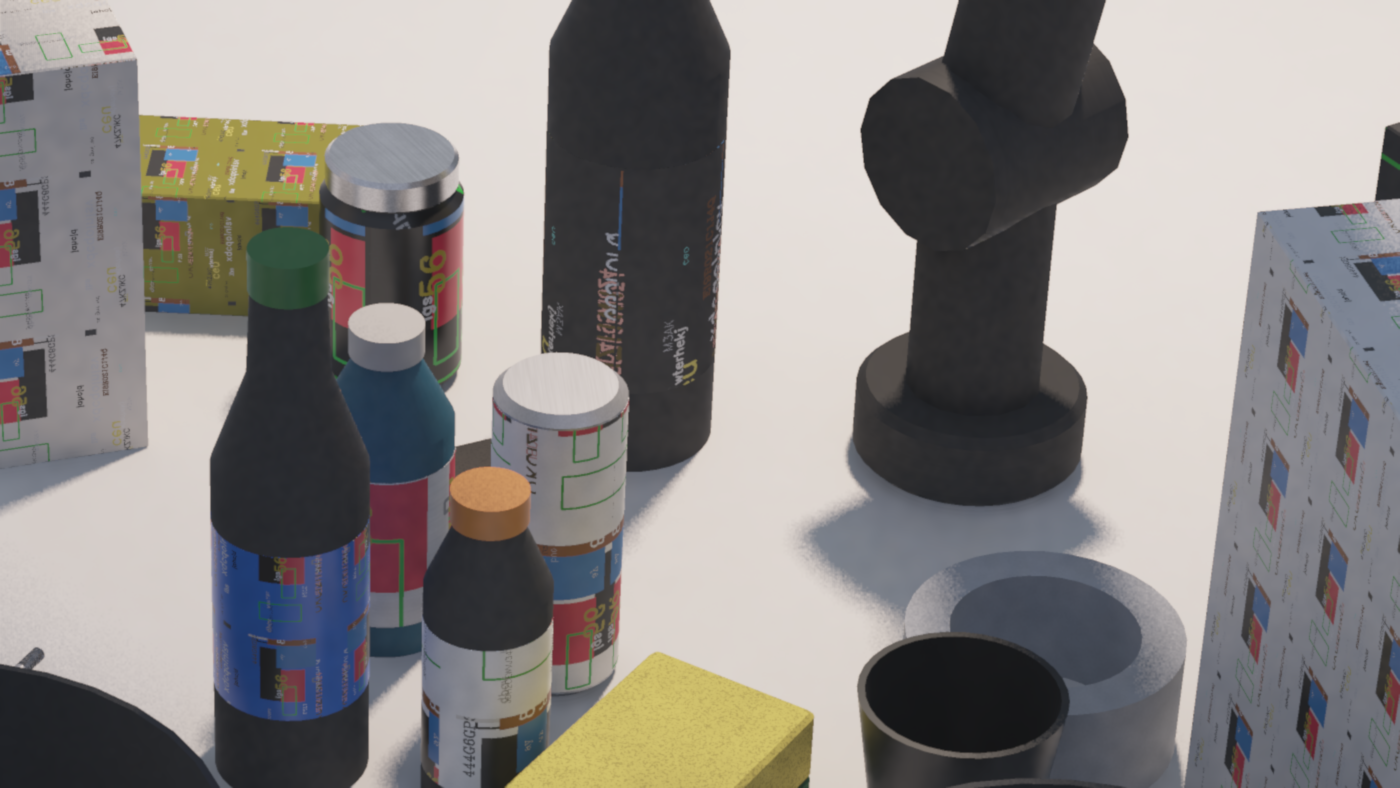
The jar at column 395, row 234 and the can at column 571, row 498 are 0.23 meters apart.
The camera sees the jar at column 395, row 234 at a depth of 1.90 meters.
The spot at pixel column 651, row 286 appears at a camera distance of 1.87 meters.
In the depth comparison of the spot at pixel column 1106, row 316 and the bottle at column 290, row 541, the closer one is the bottle at column 290, row 541.
